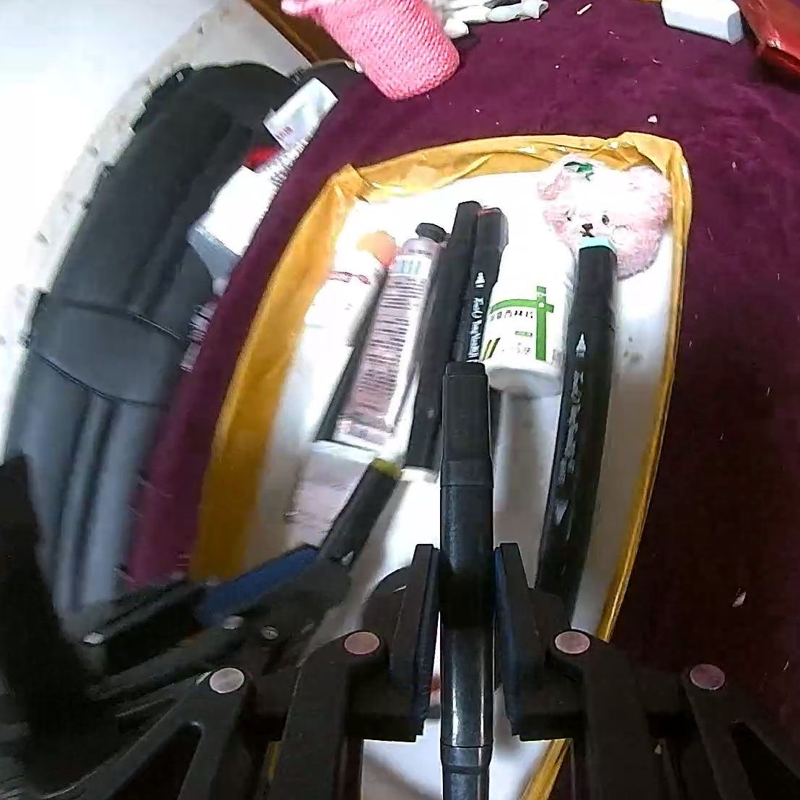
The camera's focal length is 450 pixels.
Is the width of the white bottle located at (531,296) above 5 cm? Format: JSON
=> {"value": false}
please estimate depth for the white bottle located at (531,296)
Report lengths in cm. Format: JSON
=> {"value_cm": 15.0}
